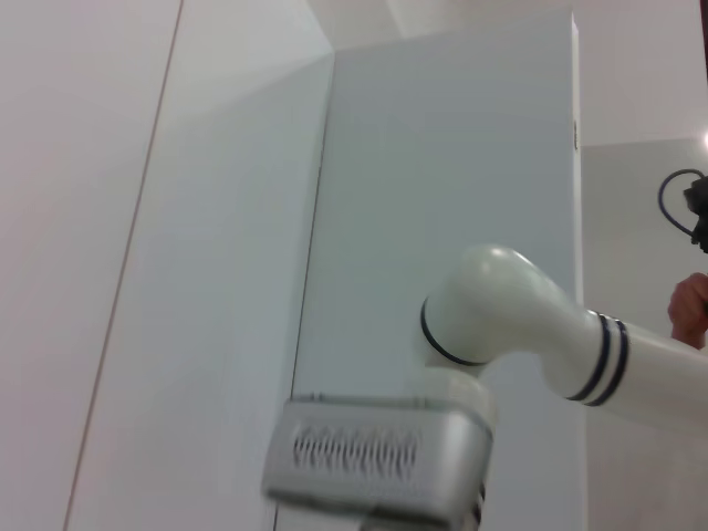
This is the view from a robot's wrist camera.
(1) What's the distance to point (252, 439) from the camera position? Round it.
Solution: about 33 inches
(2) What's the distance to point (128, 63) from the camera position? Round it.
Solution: about 26 inches
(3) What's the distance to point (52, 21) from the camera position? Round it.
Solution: about 22 inches
